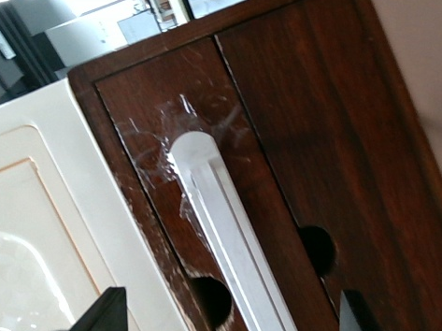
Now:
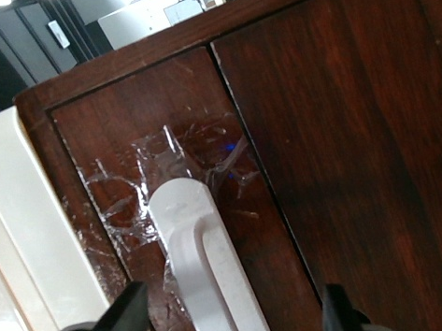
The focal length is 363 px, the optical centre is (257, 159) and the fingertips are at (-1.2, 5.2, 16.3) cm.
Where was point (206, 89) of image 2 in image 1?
[211, 68]
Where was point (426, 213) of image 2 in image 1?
[367, 157]
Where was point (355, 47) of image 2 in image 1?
[316, 41]
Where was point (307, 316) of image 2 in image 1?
[286, 234]
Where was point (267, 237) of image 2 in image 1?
[256, 176]
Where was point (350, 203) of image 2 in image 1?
[315, 150]
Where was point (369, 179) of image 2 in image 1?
[327, 133]
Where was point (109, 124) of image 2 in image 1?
[140, 93]
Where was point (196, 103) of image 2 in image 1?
[204, 78]
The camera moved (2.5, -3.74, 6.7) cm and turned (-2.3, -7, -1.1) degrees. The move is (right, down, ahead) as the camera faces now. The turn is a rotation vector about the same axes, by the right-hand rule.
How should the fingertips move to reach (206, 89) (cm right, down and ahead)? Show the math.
Match in image 1: (211, 68)
Lens distortion: small
With the camera's turn undone = (211, 68) rotated by (2.3, 7, 1.1) degrees = (257, 53)
Shift in x = 257 − 206 = 51 px
Pixels from centre = 257 − 257 = 0 px
Depth = (focal length × move right − pixels from centre × move ahead) / shift = (363 × 2.5 − 0 × 6.7) / 51 = (907.5 − 0) / 51 = 907.5 / 51 = 17.8 cm
Right of the camera = (x − centre x) × depth / focal length = (206 − 257) × 17.8 / 363 = -2.5 cm
Down from the camera = (y − centre y) × depth / focal length = (89 − 159) × 17.8 / 363 = -3.4 cm
Offset = (right, down, depth) − fingertips = (-2.5, -3.4, 17.8) − (-1.2, 5.2, 16.3) = (-1.3, -8.6, 1.5) cm
Between the fingers? no
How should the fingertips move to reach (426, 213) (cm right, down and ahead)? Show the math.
Match in image 1: (367, 157)
Lens distortion: small
With the camera's turn undone = (367, 157) rotated by (2.3, 7, 1.1) degrees = (418, 145)
Shift in y = 145 − 213 = -68 px
Pixels from centre = 145 − 159 = -14 px
Depth = (focal length × move down − pixels from centre × move ahead) / shift = (363 × (-3.74) − (-14) × 6.7) / (-68) = (-1357.62 − (-93.8)) / (-68) = -1263.82 / (-68) = 18.6 cm
Right of the camera = (x − centre x) × depth / focal length = (426 − 257) × 18.6 / 363 = 8.7 cm
Down from the camera = (y − centre y) × depth / focal length = (213 − 159) × 18.6 / 363 = 2.8 cm
Offset = (right, down, depth) − fingertips = (8.7, 2.8, 18.6) − (-1.2, 5.2, 16.3) = (9.9, -2.4, 2.3) cm
Between the fingers? no
